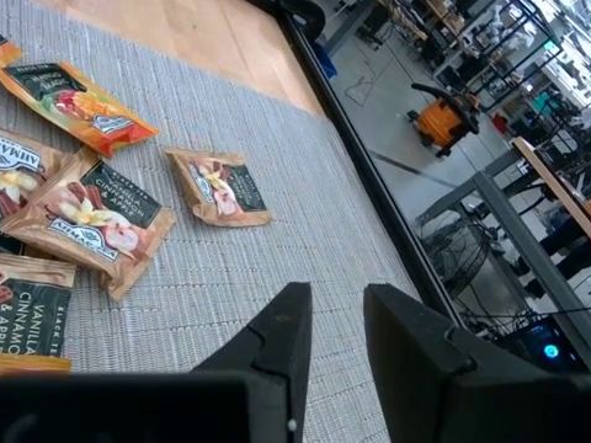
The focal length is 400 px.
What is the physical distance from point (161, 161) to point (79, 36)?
11.7 cm

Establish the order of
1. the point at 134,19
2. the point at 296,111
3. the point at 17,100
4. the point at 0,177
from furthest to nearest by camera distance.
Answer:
the point at 296,111 → the point at 134,19 → the point at 17,100 → the point at 0,177

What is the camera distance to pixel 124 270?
20.1 centimetres

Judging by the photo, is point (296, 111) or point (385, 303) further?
point (296, 111)

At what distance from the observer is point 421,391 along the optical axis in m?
0.07

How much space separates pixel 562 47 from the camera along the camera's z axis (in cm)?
415.1

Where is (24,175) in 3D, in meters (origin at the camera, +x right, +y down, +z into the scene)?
(-0.133, -0.023, 0.195)

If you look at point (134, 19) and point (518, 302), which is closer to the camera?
point (134, 19)

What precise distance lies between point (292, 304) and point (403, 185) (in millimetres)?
2926

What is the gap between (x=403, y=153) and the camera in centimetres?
329.1

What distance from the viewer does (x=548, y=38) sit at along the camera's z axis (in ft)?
13.54

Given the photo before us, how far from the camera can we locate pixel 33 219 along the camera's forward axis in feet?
0.60

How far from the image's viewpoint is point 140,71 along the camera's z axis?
31.6cm

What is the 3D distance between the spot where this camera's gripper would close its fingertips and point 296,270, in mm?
192

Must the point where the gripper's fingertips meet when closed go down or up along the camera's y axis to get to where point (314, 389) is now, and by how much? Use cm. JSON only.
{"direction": "down", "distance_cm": 8.5}

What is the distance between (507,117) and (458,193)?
2586mm

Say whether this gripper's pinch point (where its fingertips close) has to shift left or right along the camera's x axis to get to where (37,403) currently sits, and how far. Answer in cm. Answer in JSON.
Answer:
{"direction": "left", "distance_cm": 3.4}

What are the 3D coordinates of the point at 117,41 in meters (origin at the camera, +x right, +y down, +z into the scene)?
(-0.142, -0.144, 0.318)

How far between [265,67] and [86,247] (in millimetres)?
352

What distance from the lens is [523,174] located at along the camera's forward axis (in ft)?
8.59

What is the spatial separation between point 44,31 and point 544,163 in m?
2.49

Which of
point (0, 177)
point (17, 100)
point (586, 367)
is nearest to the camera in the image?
point (0, 177)

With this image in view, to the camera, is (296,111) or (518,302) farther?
(518,302)

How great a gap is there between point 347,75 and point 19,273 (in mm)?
3647

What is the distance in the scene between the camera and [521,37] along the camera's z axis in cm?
424.7

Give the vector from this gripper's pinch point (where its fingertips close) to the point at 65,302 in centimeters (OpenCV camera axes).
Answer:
(-11.3, 1.7, 6.7)

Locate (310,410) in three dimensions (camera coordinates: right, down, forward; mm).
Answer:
(9, 112, 234)
